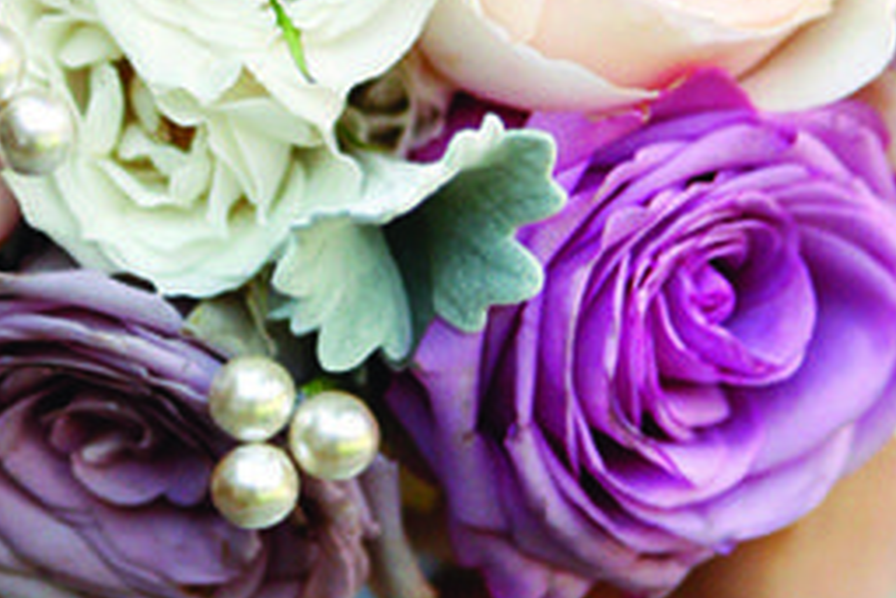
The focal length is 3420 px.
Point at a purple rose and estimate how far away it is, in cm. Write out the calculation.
Location: (680, 347)
Opposite edges: (470, 564), (883, 131)
Size in the image = √((883 − 470)² + (564 − 131)²) = 598 px
Physical size ≈ 8.5 cm
Distance from the camera = focal length × physical size ÷ size in the image = 3420 × 8.5 ÷ 598 = 48.6 cm
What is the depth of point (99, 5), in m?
0.473
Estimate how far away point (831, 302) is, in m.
0.495
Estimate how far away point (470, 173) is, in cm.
46.8
